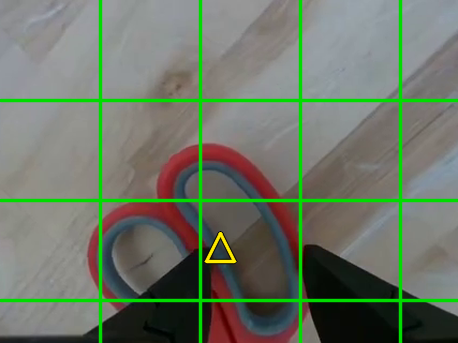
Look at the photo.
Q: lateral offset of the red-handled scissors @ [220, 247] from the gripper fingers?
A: 11 mm left
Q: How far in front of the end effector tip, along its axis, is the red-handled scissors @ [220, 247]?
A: 15 mm
